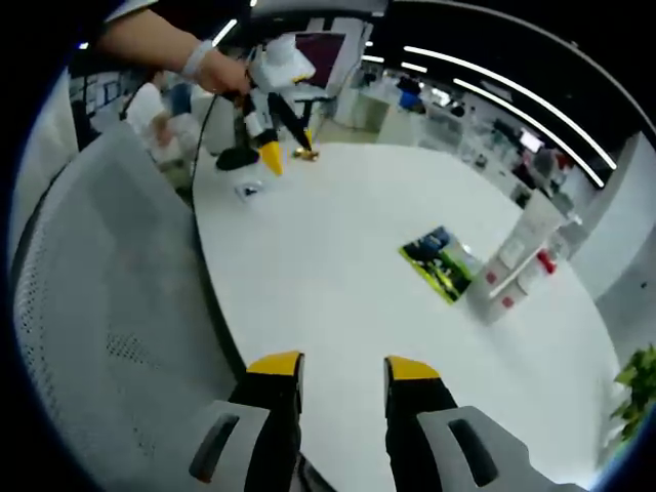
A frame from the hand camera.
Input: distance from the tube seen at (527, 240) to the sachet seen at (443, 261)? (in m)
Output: 0.144 meters
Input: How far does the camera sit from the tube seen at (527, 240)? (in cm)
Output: 21.5 centimeters
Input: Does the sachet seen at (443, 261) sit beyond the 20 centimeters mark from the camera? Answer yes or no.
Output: yes
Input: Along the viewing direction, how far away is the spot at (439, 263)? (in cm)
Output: 31.8 centimeters
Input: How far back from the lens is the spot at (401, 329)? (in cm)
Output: 23.2 centimeters
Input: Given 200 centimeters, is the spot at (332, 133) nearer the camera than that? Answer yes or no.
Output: no
